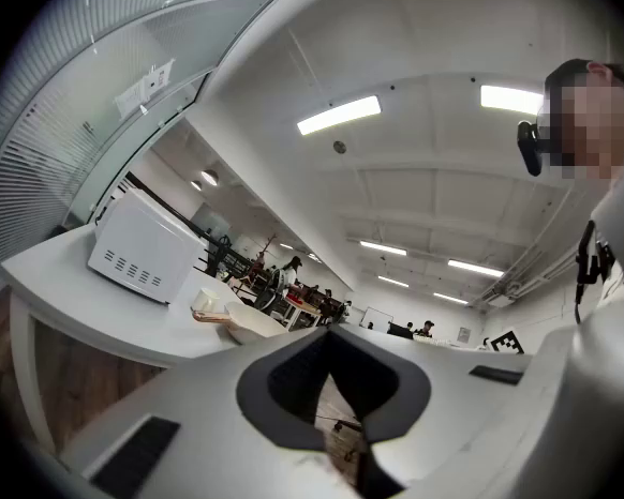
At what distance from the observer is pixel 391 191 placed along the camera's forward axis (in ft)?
9.96

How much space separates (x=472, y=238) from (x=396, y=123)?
3.00 meters

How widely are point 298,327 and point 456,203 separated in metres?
4.83

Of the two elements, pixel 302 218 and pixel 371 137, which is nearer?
pixel 371 137

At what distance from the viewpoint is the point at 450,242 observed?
314.9 cm

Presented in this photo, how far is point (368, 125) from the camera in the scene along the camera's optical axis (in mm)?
2125

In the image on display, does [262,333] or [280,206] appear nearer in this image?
[262,333]

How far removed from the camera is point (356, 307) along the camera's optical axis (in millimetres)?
6208

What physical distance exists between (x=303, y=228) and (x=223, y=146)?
7.983 feet

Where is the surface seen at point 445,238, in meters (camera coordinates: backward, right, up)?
(-3.156, 3.198, 0.252)

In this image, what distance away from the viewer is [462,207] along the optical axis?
2.31 metres

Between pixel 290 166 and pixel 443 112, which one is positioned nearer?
pixel 443 112

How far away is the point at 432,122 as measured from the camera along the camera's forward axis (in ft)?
5.05

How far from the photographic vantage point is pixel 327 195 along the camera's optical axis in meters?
4.20

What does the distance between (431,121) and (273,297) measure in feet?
12.73

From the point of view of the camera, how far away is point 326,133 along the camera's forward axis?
2.61m

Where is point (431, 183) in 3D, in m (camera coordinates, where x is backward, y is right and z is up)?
(-2.368, 2.167, 1.206)

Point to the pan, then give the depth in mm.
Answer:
(252, 321), 730 mm
